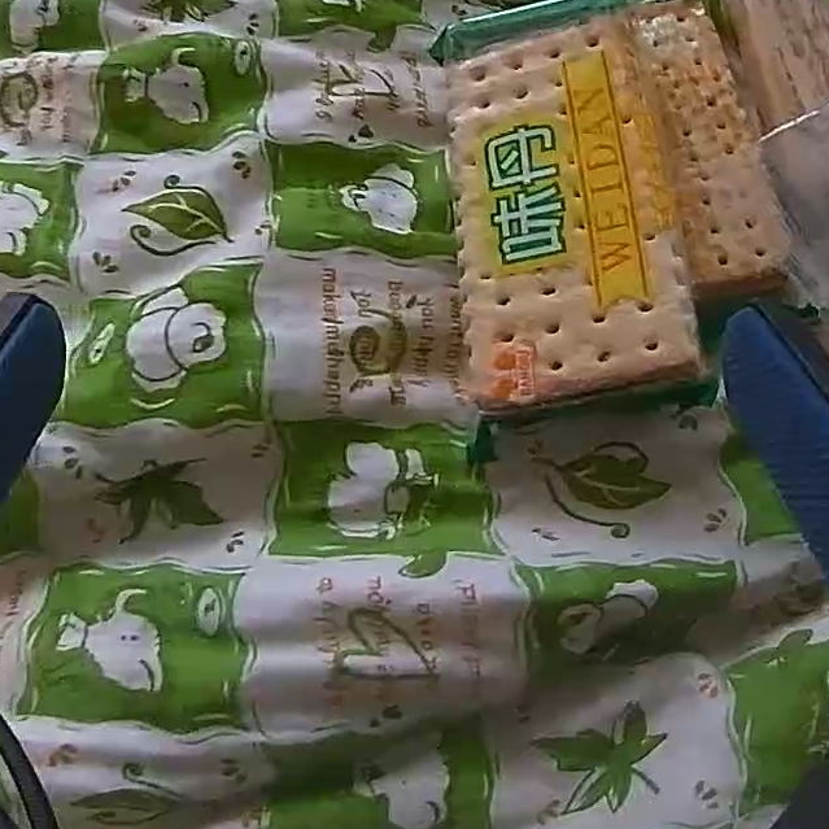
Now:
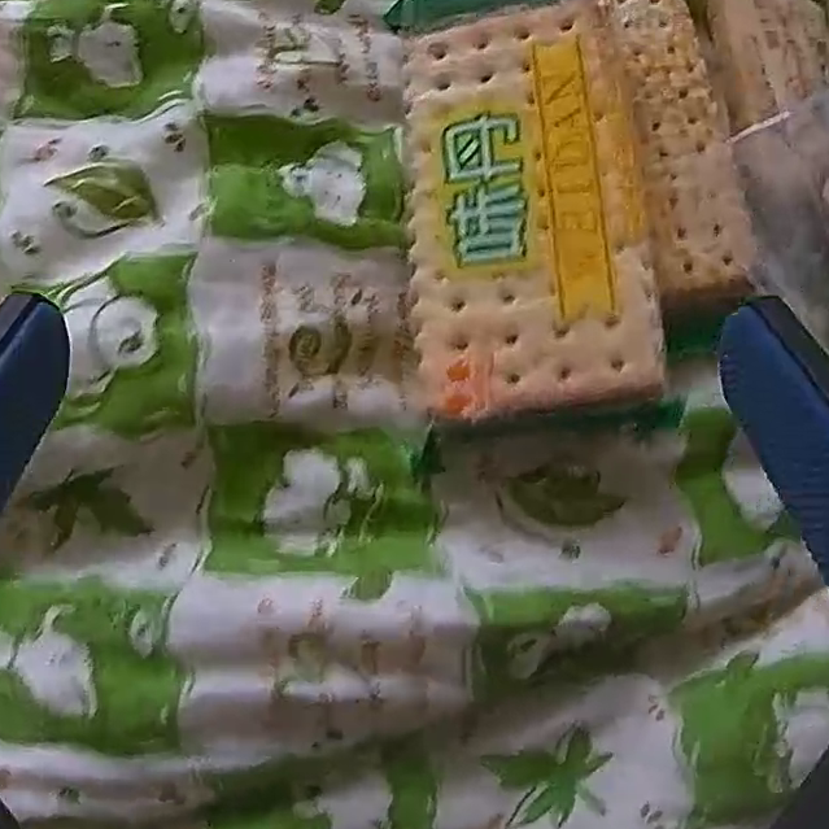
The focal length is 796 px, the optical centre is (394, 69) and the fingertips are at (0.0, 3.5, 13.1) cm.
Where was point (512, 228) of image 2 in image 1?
[550, 226]
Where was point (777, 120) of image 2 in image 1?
[803, 119]
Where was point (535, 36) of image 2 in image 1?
[565, 54]
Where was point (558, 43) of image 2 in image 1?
[586, 58]
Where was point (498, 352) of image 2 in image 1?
[541, 340]
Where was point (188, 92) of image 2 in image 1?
[253, 125]
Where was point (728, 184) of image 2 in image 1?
[758, 183]
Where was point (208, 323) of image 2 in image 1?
[272, 326]
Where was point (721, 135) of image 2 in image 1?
[751, 138]
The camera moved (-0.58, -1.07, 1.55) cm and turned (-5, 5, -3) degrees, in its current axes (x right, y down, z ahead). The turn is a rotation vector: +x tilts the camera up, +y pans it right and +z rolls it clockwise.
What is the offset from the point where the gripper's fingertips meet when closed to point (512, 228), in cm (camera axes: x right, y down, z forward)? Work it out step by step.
Match in image 1: (550, 226)
Lens distortion: small
Without the rotation = (550, 226) rotated by (5, -5, 3) degrees = (471, 159)
Disparity in y = 159 − 228 = -69 px
Pixels from centre = 159 − 69 = 90 px
Depth = (focal length × move down − pixels from centre × move ahead) ÷ disparity = (796 × (-1.07) − 90 × 1.55) ÷ (-69) = (-851.72 − 139.5) ÷ (-69) = -991.22 ÷ (-69) = 14.4 cm
Right of the camera = (x − centre x) × depth ÷ focal length = (512 − 394) × 14.4 ÷ 796 = 2.1 cm
Down from the camera = (y − centre y) × depth ÷ focal length = (228 − 69) × 14.4 ÷ 796 = 2.9 cm
From the fingertips = (right, down, depth) − fingertips = (2.1, 2.9, 14.4) − (0.0, 3.5, 13.1) = (2.1, -0.6, 1.3) cm
Between the fingers? maybe
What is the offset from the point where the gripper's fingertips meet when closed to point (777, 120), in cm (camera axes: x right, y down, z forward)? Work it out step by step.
Match in image 1: (803, 119)
Lens distortion: too large to triangulate
Estimated depth ≈ 17.7 cm
Right of the camera ≈ 9.3 cm
Down from the camera ≈ 1.2 cm
From the fingertips = (right, down, depth) − fingertips = (9.3, 1.2, 17.7) − (0.0, 3.5, 13.1) = (9.3, -2.3, 4.6) cm
Between the fingers? no
